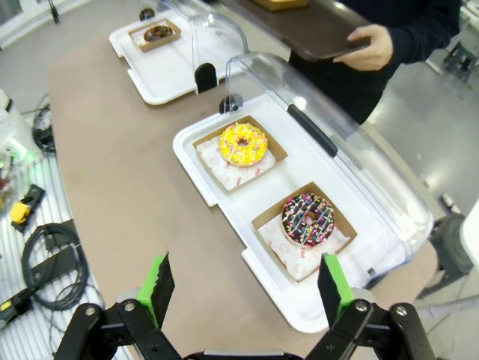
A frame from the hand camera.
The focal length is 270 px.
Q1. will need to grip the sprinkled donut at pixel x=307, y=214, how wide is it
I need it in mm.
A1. About 91 mm.

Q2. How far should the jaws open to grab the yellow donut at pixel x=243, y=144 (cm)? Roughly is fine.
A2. The yellow donut at pixel x=243, y=144: about 9 cm.

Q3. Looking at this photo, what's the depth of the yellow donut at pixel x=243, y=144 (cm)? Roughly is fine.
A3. That's 53 cm.

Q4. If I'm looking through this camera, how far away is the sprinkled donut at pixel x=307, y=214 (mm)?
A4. 448 mm from the camera.

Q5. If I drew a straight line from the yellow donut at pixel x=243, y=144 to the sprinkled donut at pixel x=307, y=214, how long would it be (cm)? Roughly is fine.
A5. Roughly 18 cm.

